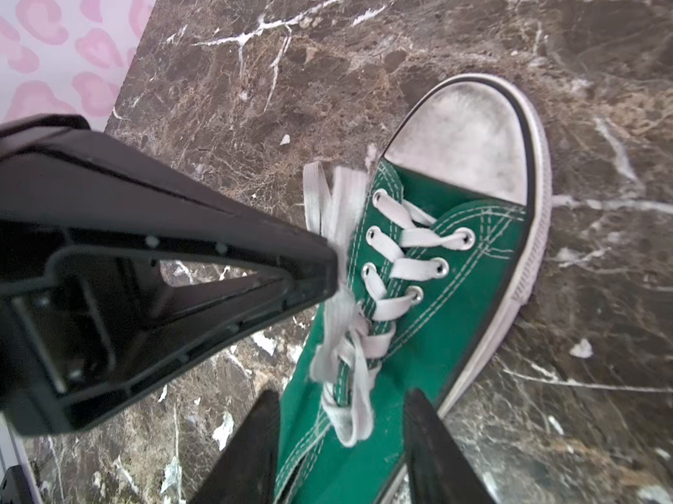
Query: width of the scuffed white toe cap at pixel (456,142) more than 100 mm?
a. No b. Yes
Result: a. No
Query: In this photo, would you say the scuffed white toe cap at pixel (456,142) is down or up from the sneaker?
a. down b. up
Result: b. up
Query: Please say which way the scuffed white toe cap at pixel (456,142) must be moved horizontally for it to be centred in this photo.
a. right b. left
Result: b. left
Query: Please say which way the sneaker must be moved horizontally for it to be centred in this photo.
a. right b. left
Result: b. left
